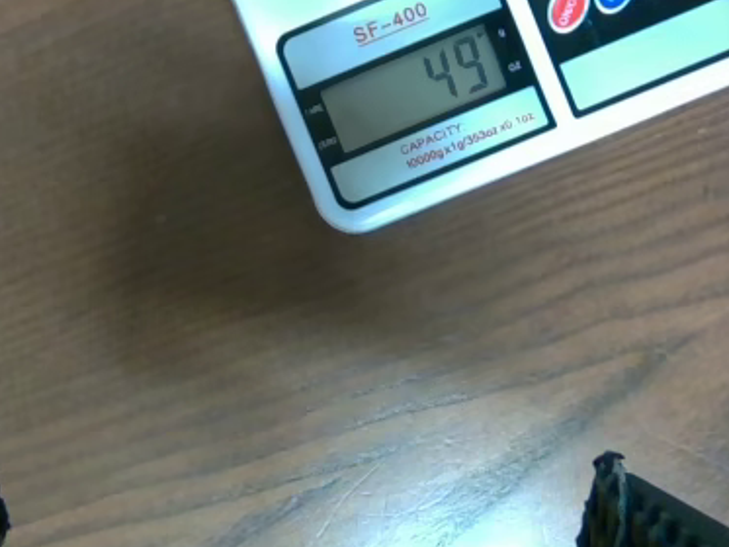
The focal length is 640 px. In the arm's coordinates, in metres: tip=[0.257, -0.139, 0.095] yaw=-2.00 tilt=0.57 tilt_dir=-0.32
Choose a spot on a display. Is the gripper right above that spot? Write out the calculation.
Display: at (436, 79)
Where the gripper would land: (311, 427)
Gap right in the picture ≈ 0.037 m
Gap up in the picture ≈ 0.103 m
Picture right, in the arm's axes = (cos(yaw), sin(yaw)) = (cos(-2.00), sin(-2.00)) = (-0.416, -0.909)
Picture up, in the arm's axes = (-sin(yaw), cos(yaw)) = (0.909, -0.416)
Move = gap right × picture right + gap up × picture up = 0.037 × (-0.416, -0.909) + 0.103 × (0.909, -0.416) = (0.078, -0.076) m
New position = tip + move = (0.257, -0.139) + (0.078, -0.076) = (0.335, -0.215) m
Length of the move = √(0.078² + (-0.076)²) = 0.109 m
Lined up (within 0.02 m)? 0.109 ≥ 0.02, so no
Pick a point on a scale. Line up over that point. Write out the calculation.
Scale: at (468, 49)
Where the gripper would land: (311, 427)
Gap right in the picture ≈ 0.046 m
Gap up in the picture ≈ 0.111 m
Picture right, in the arm's axes = (cos(yaw), sin(yaw)) = (cos(-2.00), sin(-2.00)) = (-0.416, -0.909)
Picture up, in the arm's axes = (-sin(yaw), cos(yaw)) = (0.909, -0.416)
Move = gap right × picture right + gap up × picture up = 0.046 × (-0.416, -0.909) + 0.111 × (0.909, -0.416) = (0.082, -0.088) m
New position = tip + move = (0.257, -0.139) + (0.082, -0.088) = (0.339, -0.227) m
Length of the move = √(0.082² + (-0.088)²) = 0.120 m
Lined up already (within 0.02 m)? 0.120 ≥ 0.02, so no
